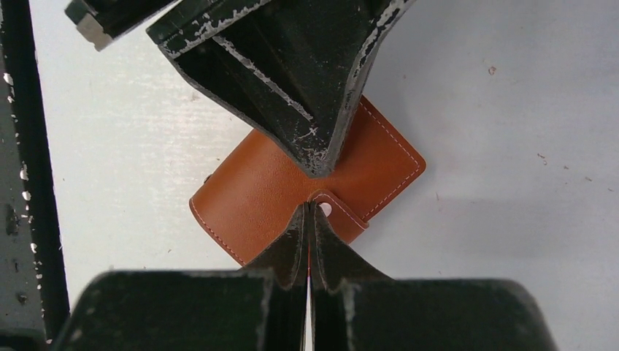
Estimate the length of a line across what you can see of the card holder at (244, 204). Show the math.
Real size ≈ 7.3 cm
Edge pixels: (252, 131), (356, 235)
Size in the image = √((356 - 252)² + (235 - 131)²) = 147 px
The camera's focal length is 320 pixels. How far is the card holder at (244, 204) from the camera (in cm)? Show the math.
Distance from the camera = focal length × real size / size in the image = 320 × 7.3 / 147 = 15.9 cm
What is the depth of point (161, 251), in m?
0.194
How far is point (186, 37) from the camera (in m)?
0.085
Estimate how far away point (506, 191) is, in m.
0.180
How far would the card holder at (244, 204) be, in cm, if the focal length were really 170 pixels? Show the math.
Distance from the camera = focal length × real size / size in the image = 170 × 7.3 / 147 = 8.4 cm
